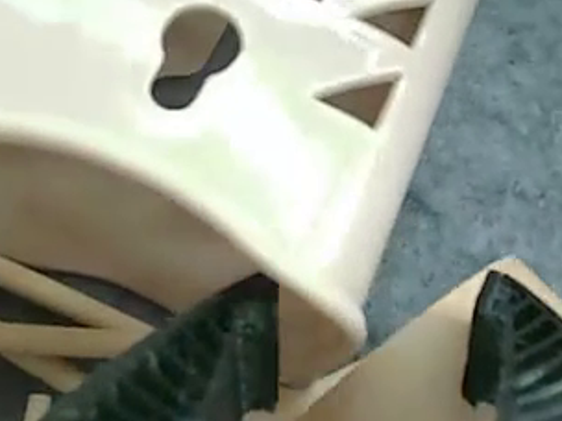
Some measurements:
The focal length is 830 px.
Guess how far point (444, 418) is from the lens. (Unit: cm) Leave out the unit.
14.0
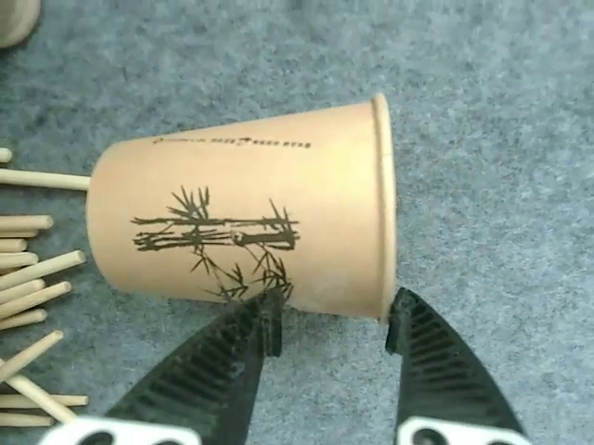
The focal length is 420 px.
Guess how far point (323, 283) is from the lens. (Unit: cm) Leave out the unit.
12.7
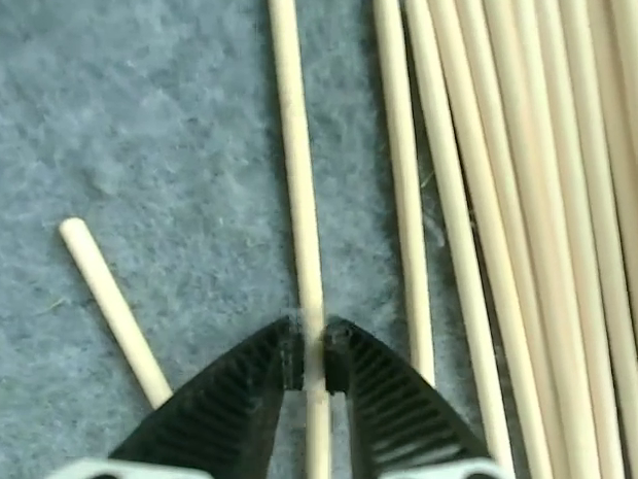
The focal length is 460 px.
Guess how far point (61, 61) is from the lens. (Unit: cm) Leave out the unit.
10.5
